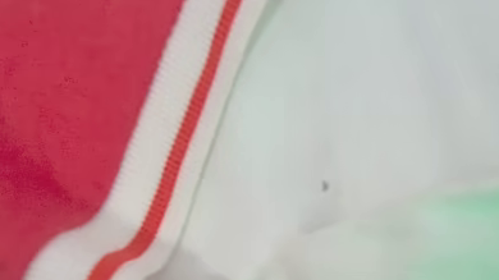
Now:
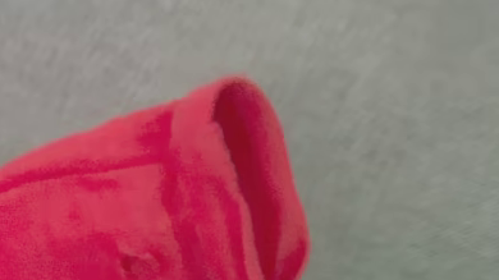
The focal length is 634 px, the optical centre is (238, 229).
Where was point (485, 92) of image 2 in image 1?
out of view
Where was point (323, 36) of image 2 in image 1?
out of view
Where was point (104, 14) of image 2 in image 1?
out of view
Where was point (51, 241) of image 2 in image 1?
out of view
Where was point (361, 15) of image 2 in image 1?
out of view
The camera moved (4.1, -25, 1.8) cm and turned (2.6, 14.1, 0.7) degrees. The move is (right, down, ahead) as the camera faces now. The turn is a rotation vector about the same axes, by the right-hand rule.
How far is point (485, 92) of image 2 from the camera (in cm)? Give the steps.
Same point in image 1: out of view, so can't triangulate
Depth by eye: about 16.7 cm
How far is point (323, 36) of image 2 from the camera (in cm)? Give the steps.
Same point in image 1: out of view, so can't triangulate
Depth by eye: about 17.1 cm
